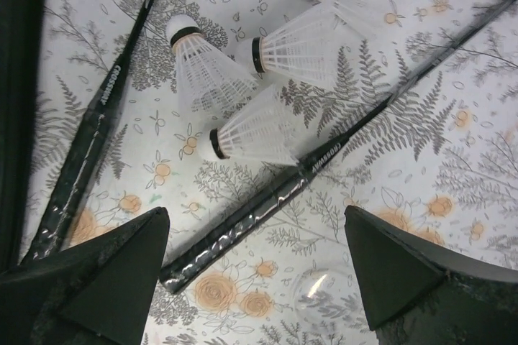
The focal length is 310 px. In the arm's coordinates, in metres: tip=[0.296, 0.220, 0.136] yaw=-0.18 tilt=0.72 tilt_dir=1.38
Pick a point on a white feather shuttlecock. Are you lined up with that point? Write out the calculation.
White feather shuttlecock: pixel (296, 52)
Spot straight below the gripper: (256, 173)
Error right in the image: about 0.030 m
Error up in the image: about 0.095 m
Image right, in the arm's axes = (cos(yaw), sin(yaw)) = (cos(-0.18), sin(-0.18)) = (0.984, -0.179)
Image up, in the arm's axes = (-sin(yaw), cos(yaw)) = (0.179, 0.984)
Move = error right * image right + error up * image up = 0.030 * (0.984, -0.179) + 0.095 * (0.179, 0.984) = (0.047, 0.088) m
Target = tip + move = (0.296, 0.220) + (0.047, 0.088) = (0.343, 0.308) m
Distance to move = sqrt(0.047^2 + 0.088^2) = 0.100 m
Lined up (within 0.02 m)? 0.100 >= 0.02, so no
